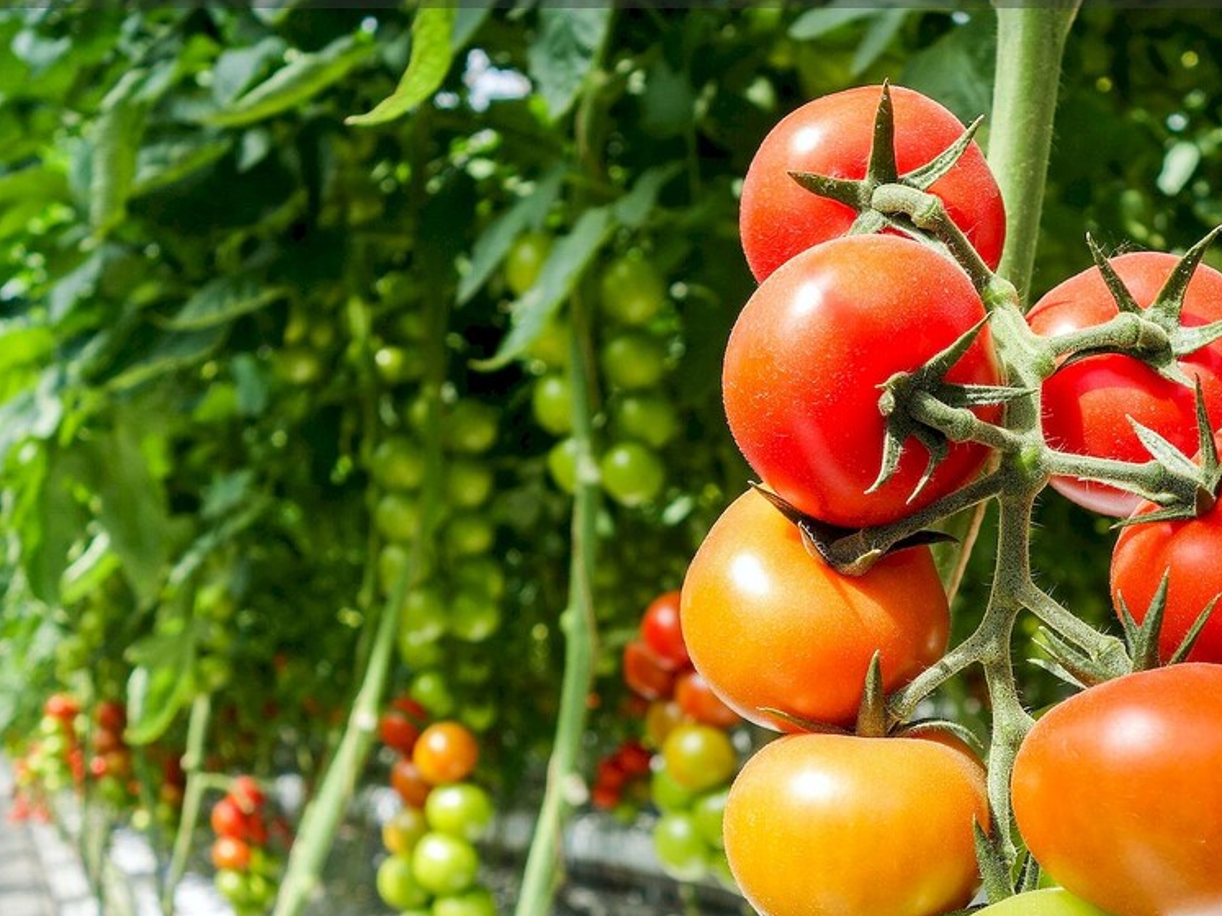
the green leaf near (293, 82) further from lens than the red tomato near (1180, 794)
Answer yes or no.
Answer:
Yes.
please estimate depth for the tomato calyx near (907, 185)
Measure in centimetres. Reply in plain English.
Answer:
It's 35.8 cm away.
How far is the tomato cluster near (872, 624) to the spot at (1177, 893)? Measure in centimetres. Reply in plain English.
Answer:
About 8.9 cm, straight-line.
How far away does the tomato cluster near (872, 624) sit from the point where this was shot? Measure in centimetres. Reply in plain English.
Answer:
I'd estimate 36.2 cm.
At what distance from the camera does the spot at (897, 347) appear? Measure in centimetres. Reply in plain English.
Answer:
32.6 cm from the camera.
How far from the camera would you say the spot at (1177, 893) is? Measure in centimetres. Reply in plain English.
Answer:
31.9 cm from the camera.
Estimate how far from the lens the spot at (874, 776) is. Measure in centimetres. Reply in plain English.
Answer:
Maybe 34.9 cm.
